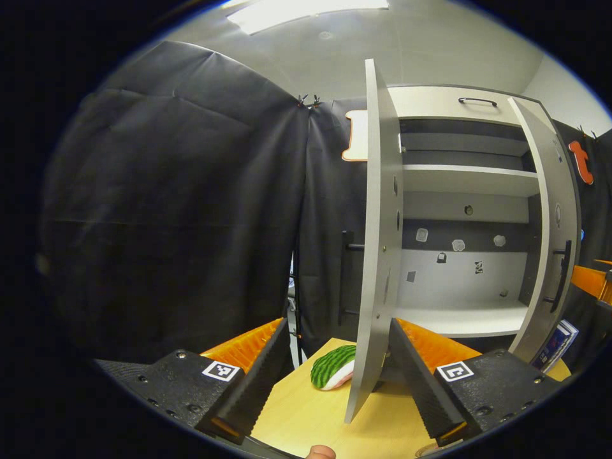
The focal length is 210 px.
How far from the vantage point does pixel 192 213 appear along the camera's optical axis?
477 millimetres

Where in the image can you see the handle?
(565, 265)

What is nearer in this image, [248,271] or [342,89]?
[248,271]

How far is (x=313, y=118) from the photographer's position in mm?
890

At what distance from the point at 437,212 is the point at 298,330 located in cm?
84.2

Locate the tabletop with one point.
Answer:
(310, 417)

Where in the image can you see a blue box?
(554, 344)

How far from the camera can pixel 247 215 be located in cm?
61.7

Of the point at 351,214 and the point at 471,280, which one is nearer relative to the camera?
the point at 471,280

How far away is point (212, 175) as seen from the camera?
515 mm

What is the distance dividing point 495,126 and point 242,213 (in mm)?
802

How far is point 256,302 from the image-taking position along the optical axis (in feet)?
2.111

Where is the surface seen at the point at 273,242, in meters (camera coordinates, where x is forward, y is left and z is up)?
(0.714, 0.115, -0.052)

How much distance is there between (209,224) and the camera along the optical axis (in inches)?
20.47

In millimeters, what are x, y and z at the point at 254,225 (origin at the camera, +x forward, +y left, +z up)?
(640, 168, 13)

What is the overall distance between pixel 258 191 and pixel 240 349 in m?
0.605

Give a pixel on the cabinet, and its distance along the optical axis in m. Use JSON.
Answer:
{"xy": [465, 102], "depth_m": 0.307}

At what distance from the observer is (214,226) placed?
532 mm

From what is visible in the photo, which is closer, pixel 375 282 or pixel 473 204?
pixel 375 282

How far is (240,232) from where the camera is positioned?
1.958ft

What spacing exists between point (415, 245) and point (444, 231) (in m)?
0.116
